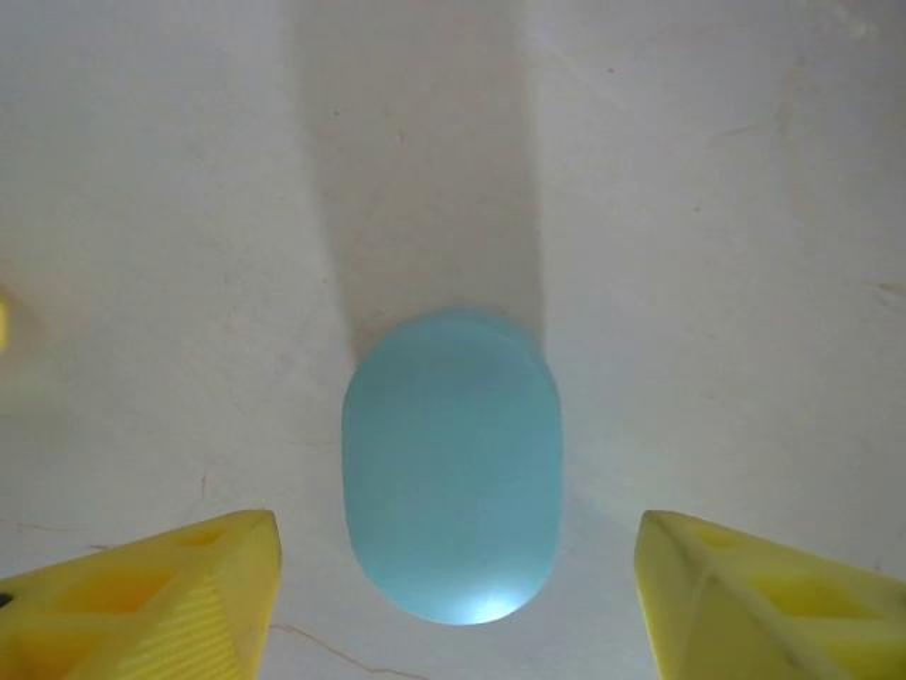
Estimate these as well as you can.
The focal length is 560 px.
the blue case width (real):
3.9 cm
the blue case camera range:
9.6 cm
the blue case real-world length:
5.8 cm
